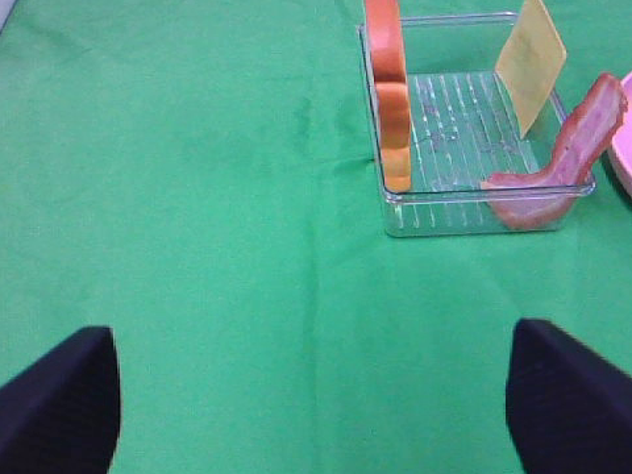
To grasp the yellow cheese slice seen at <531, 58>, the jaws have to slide right.
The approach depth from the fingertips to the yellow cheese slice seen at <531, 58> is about 38.4 cm.
